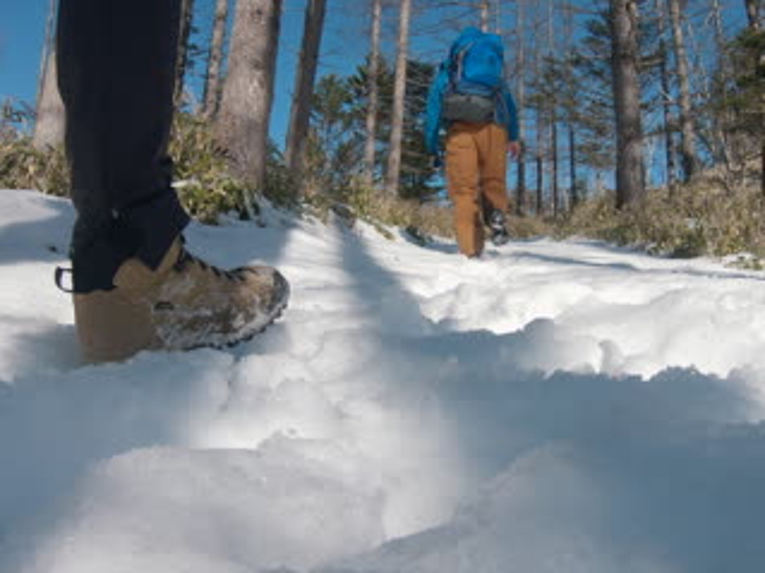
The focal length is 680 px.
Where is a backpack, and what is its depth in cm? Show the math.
Pixel: (473, 77)
Opposite edges: (468, 121), (480, 32)
Span in the image = sqrt((480 - 468)^2 + (121 - 32)^2) = 90 px
Actual span: about 64.4 cm
Distance from the camera = focal length * actual span / span in the image = 680 * 64.4 / 90 = 486.6 cm
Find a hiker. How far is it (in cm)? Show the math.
Pixel: (473, 135)
Opposite edges: (468, 29), (478, 257)
Span in the image = sqrt((478 - 468)^2 + (257 - 29)^2) = 228 px
Actual span: about 163.8 cm
Distance from the camera = focal length * actual span / span in the image = 680 * 163.8 / 228 = 488.5 cm
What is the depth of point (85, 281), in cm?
189.7
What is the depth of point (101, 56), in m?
1.72
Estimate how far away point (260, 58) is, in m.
5.41
